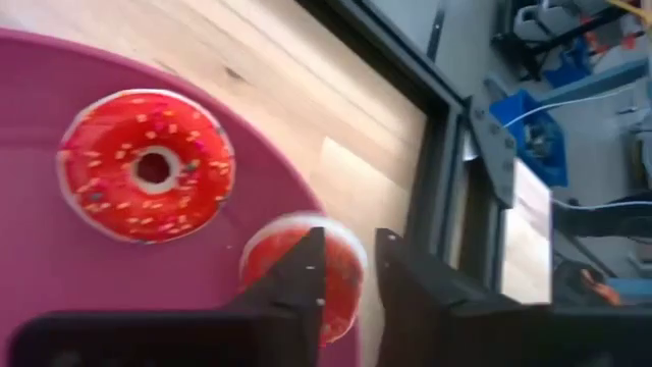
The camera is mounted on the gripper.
Find the depth of the red sprinkled donut at <146, 180>.
Answer:
Its depth is about 10.1 cm.
What's the range from the camera to the point at <429, 126>?
Answer:
The camera is 22.5 cm from the point at <429, 126>.
Farther one, the point at <605, 135> or the point at <513, 269>?
Answer:
the point at <605, 135>
